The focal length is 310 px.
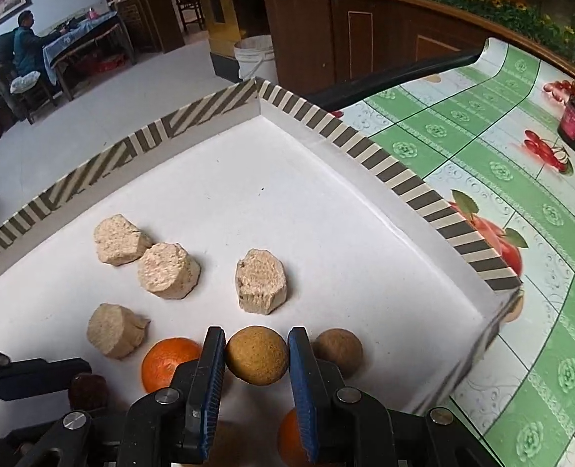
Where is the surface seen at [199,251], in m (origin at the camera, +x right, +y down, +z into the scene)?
(-0.050, 0.010, 0.170)

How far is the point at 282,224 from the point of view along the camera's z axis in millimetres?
179

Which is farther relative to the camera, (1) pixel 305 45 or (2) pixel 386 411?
(1) pixel 305 45

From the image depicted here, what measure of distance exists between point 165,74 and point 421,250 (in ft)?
9.519

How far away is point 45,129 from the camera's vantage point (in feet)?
7.266

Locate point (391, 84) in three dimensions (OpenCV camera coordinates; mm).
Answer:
(114, -159, 290)

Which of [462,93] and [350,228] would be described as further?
[462,93]

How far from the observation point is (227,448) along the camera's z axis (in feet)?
0.313

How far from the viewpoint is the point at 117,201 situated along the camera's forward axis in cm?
19.7

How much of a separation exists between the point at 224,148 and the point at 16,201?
7.481 ft

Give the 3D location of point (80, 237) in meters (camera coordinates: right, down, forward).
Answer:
(-0.143, 0.000, 0.180)

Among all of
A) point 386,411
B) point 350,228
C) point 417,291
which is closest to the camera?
point 386,411

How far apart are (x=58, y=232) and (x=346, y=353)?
0.695 feet

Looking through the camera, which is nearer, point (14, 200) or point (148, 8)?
point (14, 200)

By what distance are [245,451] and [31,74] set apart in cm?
381.1

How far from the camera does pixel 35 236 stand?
0.562 feet

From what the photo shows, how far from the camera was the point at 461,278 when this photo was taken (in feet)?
0.471

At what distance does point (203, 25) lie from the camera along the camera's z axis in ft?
11.196

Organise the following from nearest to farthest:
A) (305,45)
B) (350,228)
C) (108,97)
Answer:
1. (350,228)
2. (305,45)
3. (108,97)

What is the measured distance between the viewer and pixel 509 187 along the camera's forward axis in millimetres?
199

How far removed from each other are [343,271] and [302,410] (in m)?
0.088

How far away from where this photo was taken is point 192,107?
0.199 m

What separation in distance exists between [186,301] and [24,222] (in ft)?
0.456
